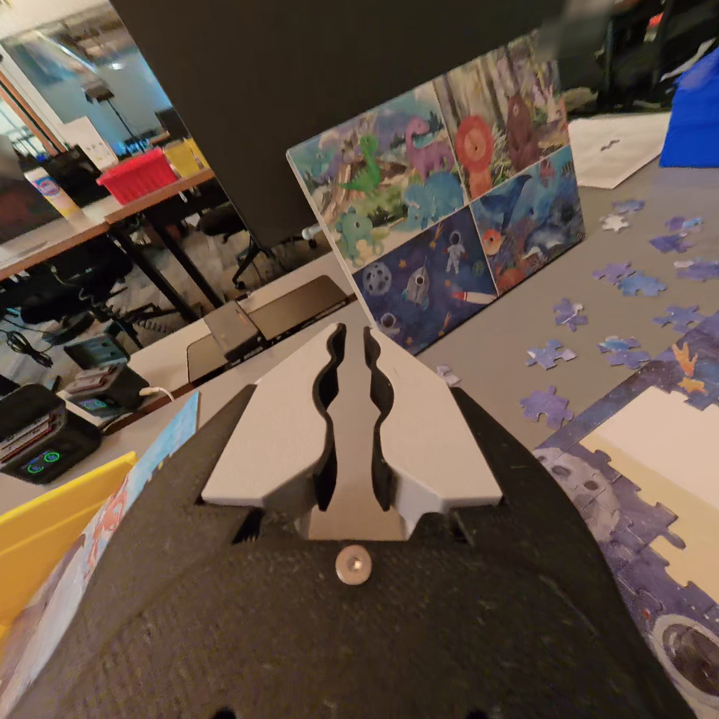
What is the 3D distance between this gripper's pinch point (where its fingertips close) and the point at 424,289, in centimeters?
18.7

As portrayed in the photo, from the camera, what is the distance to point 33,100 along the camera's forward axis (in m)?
3.667

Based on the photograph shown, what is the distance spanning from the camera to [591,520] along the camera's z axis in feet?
0.639

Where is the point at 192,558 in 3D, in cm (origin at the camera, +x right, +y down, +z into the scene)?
(-3.0, 3.6, 5.4)

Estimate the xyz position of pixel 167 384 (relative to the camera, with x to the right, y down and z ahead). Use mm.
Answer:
(-272, 36, 429)

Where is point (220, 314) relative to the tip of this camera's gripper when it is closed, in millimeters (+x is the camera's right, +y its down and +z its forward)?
(-221, -58, 326)

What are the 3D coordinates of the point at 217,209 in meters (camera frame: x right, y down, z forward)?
(-0.882, -0.931, 1.877)

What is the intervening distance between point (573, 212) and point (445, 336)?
223 millimetres

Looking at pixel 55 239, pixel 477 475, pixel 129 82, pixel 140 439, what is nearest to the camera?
pixel 477 475

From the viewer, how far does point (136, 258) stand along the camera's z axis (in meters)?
1.585

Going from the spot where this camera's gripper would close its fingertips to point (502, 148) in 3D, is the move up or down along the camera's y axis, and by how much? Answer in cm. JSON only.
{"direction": "up", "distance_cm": 20.5}

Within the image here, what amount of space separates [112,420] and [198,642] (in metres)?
0.457

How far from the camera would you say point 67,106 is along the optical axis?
3.733m

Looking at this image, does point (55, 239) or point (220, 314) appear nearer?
point (220, 314)

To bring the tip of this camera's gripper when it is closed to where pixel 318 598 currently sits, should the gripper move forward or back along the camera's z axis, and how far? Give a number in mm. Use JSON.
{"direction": "back", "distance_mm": 106}

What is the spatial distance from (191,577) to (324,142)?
29.8 centimetres

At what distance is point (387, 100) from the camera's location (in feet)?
0.925

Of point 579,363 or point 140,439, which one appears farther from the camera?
point 140,439

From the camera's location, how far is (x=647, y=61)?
152.4 cm

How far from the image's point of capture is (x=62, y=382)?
6.495 ft

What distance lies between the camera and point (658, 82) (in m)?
1.534

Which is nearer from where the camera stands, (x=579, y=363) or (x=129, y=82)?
(x=579, y=363)

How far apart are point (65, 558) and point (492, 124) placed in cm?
51.7

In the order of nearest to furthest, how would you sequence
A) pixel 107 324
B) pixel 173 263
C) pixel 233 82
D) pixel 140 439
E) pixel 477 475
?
pixel 477 475
pixel 233 82
pixel 140 439
pixel 107 324
pixel 173 263

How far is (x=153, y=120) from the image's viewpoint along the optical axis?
3.725 metres

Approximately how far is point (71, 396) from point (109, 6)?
6.701m

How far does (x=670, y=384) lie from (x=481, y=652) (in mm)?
301
